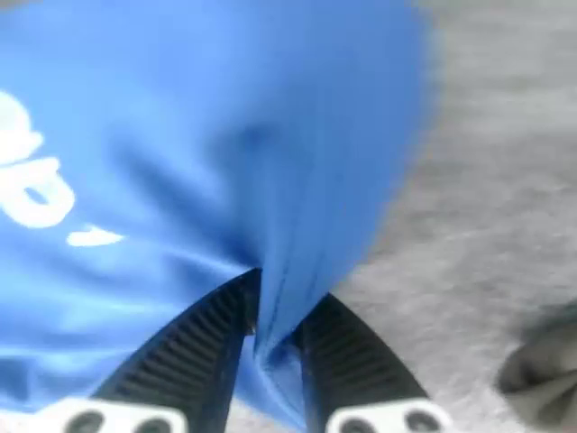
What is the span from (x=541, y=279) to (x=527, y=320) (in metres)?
0.022

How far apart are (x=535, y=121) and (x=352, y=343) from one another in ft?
0.212

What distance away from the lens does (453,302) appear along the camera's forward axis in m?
0.134

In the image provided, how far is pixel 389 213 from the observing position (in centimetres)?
11.0

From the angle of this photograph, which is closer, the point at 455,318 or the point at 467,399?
the point at 455,318

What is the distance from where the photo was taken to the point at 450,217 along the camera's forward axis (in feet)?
0.362

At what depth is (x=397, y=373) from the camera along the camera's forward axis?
0.285 feet

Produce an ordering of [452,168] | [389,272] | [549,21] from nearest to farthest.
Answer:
[549,21]
[452,168]
[389,272]

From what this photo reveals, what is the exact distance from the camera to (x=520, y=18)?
7.6 cm

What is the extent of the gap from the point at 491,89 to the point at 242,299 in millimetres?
80

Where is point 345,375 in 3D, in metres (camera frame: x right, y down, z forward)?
(0.010, 0.033, 0.086)

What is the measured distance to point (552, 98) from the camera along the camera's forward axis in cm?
8.6

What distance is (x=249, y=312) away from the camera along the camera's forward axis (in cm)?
11.3

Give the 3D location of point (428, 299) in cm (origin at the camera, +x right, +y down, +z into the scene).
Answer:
(4.3, 2.7, 13.4)

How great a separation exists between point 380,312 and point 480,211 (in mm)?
52

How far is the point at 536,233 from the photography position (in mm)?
111

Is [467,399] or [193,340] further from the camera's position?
[467,399]

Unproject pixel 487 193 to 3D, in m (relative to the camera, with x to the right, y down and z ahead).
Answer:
(0.048, -0.006, 0.104)

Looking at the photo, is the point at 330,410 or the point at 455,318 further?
the point at 455,318

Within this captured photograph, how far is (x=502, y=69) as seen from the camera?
0.273 feet

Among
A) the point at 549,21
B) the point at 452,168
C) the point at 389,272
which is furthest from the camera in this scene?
the point at 389,272

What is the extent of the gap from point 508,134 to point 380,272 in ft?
0.179
